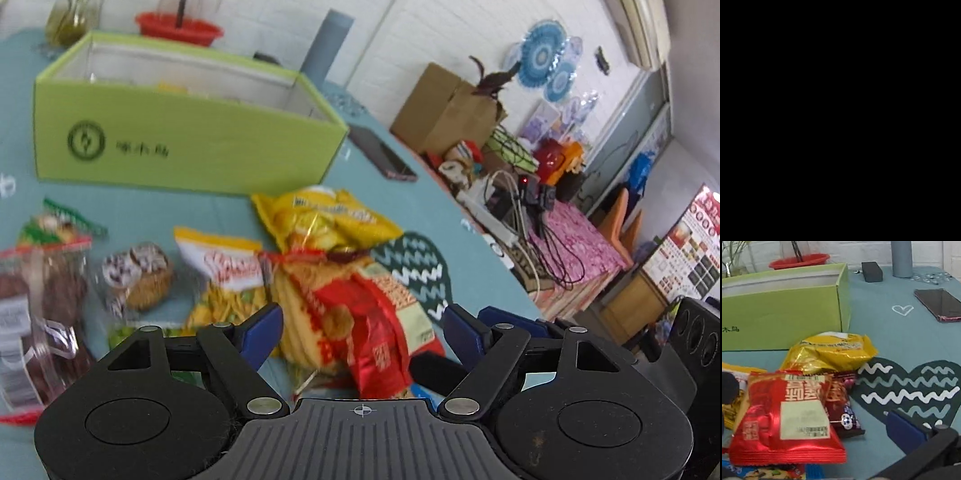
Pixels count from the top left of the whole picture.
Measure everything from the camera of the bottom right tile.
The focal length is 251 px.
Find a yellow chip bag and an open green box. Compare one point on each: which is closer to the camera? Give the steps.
Yellow chip bag: at (833, 350), depth: about 27.2 cm
Open green box: at (766, 325), depth: about 35.6 cm
Depths: 27.2 < 35.6
Answer: yellow chip bag
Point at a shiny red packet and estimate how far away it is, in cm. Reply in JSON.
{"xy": [787, 418], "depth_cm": 17.8}
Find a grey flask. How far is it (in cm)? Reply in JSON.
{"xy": [900, 244], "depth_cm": 60.9}
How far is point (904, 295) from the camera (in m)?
0.512
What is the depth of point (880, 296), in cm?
52.6
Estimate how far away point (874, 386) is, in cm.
26.9
